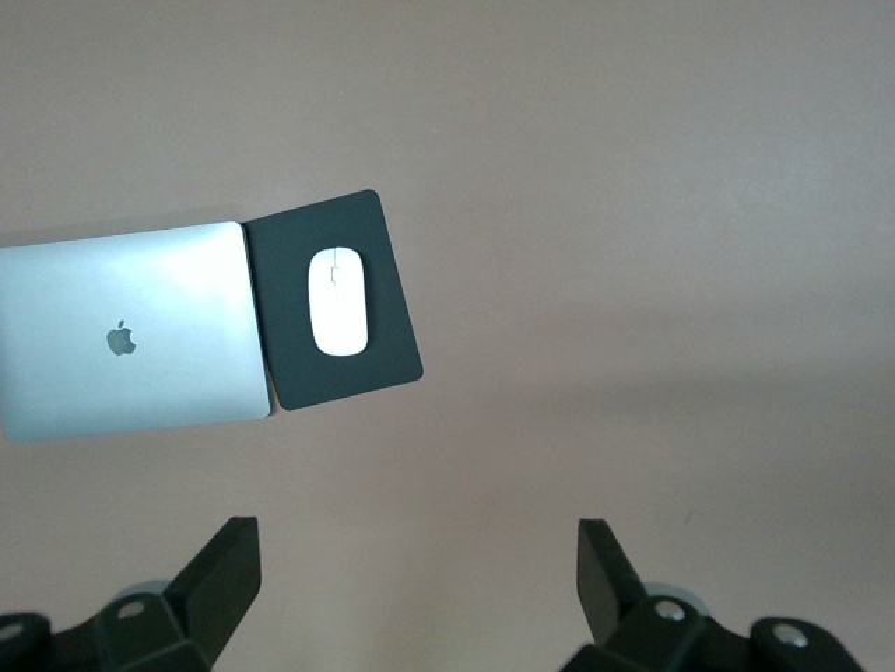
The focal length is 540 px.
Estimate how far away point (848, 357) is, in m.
0.581
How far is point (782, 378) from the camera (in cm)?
58.5
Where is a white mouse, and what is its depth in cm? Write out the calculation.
Pixel: (337, 297)
Edges: (333, 248), (341, 355)
Apparent size = sqrt((341 - 333)^2 + (355 - 248)^2) = 107 px
Real size: about 11.2 cm
Depth = focal length * real size / apparent size = 540 * 11.2 / 107 = 56.5 cm
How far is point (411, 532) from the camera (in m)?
0.614
